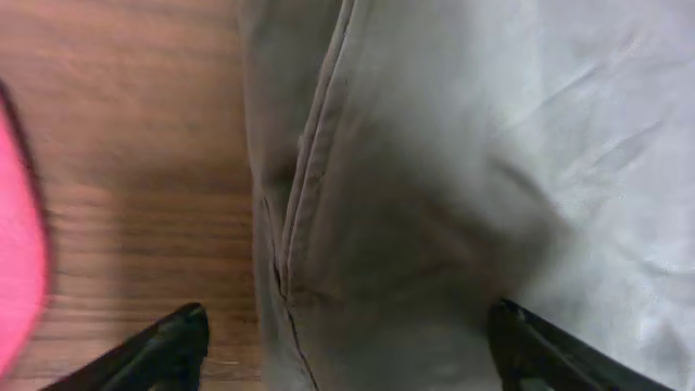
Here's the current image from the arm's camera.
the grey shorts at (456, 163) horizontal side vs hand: right
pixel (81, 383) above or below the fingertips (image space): below
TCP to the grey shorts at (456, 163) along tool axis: 3.8 centimeters
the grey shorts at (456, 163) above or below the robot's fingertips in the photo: above
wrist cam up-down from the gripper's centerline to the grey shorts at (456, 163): up by 3.1 centimeters
